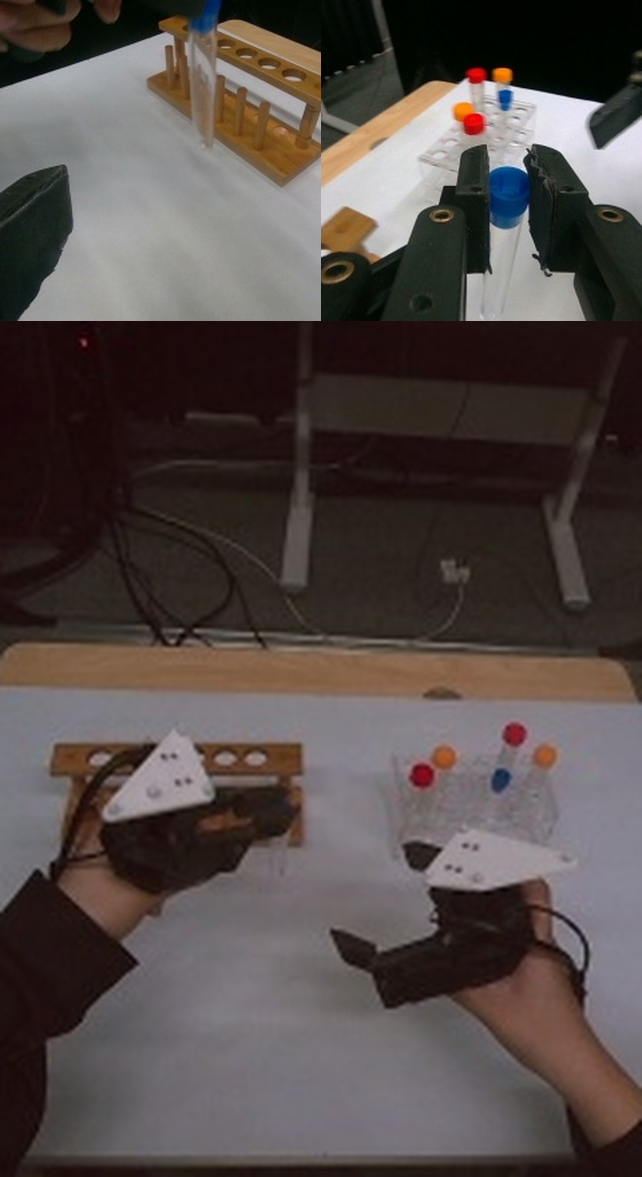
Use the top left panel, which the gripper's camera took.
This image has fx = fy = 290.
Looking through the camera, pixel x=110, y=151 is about 34.1 cm away.
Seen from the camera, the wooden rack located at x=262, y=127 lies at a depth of 27.6 cm.
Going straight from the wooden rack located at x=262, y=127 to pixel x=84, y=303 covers 21.6 cm.
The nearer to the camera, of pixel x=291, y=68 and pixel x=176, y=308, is pixel x=176, y=308.
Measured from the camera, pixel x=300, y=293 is 21.2 cm away.
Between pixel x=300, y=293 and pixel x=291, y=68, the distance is 19.9 cm.
